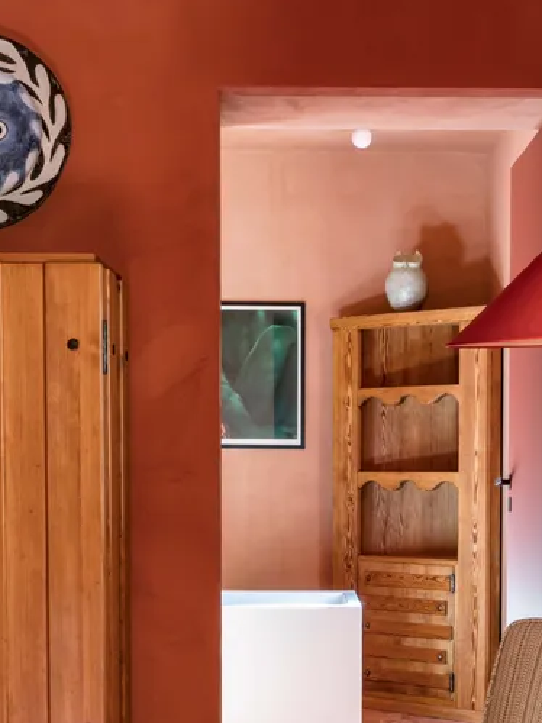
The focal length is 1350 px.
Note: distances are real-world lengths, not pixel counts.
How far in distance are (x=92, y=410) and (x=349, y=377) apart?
340 cm

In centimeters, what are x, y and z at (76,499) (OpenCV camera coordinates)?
(-46, 33, 321)

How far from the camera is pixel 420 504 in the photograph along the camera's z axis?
639cm

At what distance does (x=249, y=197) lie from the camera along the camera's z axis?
6.76 meters

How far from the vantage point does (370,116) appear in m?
4.50

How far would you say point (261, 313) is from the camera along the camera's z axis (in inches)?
265

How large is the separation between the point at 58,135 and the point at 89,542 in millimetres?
1130

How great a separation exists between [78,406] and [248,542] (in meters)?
3.55

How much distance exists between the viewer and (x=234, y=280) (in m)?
6.76

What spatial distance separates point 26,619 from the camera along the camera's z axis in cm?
321

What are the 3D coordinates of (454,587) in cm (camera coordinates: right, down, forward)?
(82, 102, 598)

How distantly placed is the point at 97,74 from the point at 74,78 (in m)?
0.06

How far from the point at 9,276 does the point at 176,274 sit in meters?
0.55

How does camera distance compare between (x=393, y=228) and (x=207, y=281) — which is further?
(x=393, y=228)

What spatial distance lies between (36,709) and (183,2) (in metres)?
1.87

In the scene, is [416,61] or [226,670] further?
[226,670]

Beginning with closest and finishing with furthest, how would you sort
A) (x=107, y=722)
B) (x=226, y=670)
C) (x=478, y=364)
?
1. (x=107, y=722)
2. (x=226, y=670)
3. (x=478, y=364)

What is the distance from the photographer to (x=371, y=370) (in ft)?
21.5

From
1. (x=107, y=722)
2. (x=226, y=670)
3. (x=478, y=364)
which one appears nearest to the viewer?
(x=107, y=722)

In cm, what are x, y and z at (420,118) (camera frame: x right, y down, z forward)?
(50, -81, 453)

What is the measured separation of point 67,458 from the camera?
10.6 feet

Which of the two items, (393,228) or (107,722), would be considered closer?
(107,722)

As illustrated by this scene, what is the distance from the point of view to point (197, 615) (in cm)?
358
